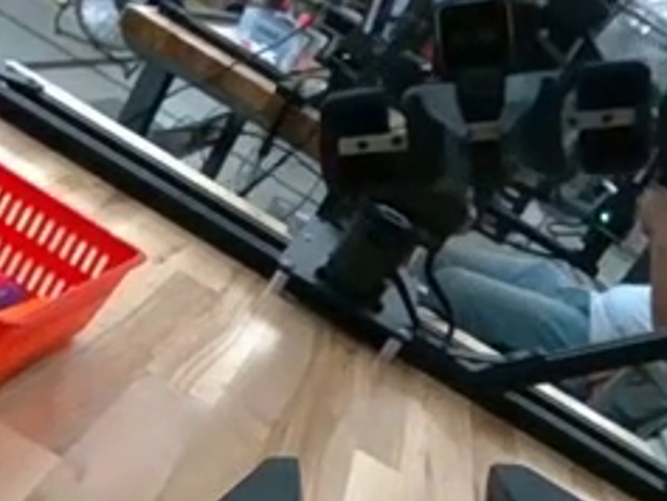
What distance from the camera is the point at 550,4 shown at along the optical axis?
0.590 metres

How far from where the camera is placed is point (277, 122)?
175.0cm

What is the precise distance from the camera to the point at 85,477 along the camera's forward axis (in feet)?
1.284

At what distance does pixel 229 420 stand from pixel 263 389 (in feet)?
0.197

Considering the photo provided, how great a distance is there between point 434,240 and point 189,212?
0.664 feet

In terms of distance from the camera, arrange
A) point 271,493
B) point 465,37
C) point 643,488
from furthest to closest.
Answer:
point 643,488 > point 465,37 > point 271,493

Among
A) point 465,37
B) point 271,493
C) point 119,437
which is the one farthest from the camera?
point 465,37

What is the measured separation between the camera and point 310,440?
21.33 inches

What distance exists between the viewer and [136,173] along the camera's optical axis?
0.765 meters

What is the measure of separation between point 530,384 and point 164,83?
1298 millimetres

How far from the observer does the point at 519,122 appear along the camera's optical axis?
521mm

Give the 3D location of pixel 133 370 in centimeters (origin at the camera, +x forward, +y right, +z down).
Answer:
(50.3, -11.1, 6.7)

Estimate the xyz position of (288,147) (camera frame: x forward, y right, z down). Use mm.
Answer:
(1786, -87, -193)

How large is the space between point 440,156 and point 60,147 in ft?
1.178

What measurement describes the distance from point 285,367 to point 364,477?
0.375 ft

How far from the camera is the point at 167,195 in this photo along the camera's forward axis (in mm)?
763

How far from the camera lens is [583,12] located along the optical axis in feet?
1.936

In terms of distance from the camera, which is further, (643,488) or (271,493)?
(643,488)

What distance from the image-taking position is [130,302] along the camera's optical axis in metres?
0.582

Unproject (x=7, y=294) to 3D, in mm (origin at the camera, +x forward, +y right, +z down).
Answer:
(475, -171, 23)

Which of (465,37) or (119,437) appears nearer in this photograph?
(119,437)
